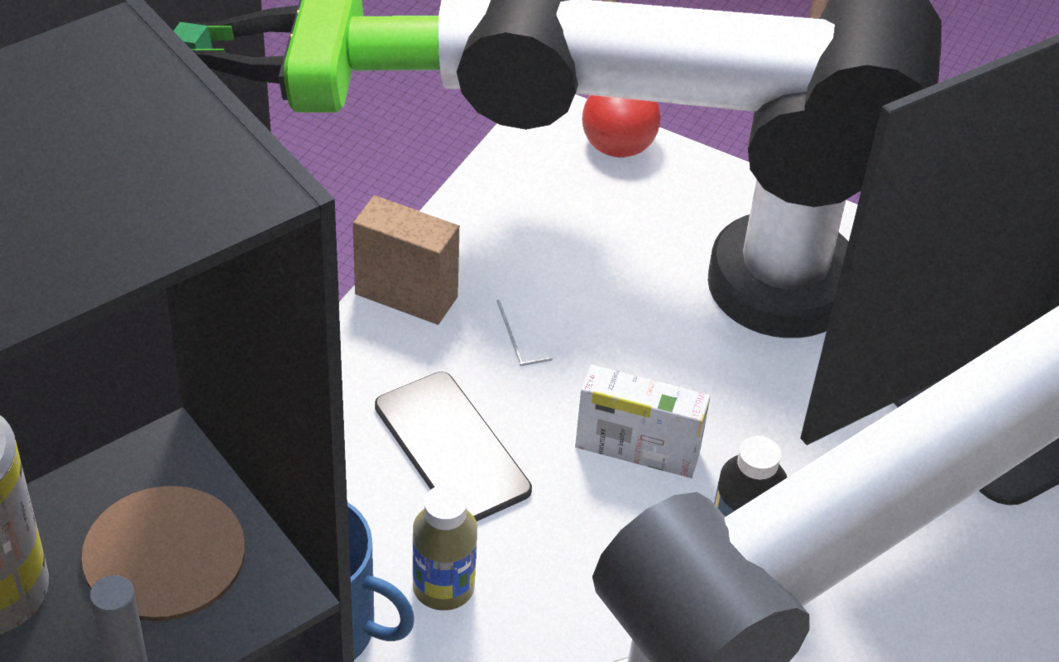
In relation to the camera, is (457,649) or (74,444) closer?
(457,649)

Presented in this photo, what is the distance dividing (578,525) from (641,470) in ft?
0.249

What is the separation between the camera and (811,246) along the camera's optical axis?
4.938 ft

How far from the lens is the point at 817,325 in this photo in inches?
60.65

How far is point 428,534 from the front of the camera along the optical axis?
4.244 feet

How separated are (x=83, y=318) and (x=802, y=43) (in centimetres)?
80.1

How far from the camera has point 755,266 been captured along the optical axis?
1542mm

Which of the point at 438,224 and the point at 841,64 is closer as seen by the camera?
the point at 841,64

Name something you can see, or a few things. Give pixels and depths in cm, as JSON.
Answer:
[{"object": "phone", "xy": [452, 443], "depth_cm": 144.4}]

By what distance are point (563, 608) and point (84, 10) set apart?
0.712 meters

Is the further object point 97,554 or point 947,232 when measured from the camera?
point 947,232

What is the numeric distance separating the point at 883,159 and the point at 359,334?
0.542 m

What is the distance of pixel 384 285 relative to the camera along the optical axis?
1.536 meters

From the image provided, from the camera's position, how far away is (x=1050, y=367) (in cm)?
101.3

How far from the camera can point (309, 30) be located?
148.9 cm

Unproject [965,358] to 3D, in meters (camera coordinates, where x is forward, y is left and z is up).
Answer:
(1.400, -0.335, -0.021)

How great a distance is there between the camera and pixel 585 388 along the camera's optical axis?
140.6 centimetres

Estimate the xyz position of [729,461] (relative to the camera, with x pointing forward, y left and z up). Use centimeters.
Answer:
(135.3, -14.8, -9.7)
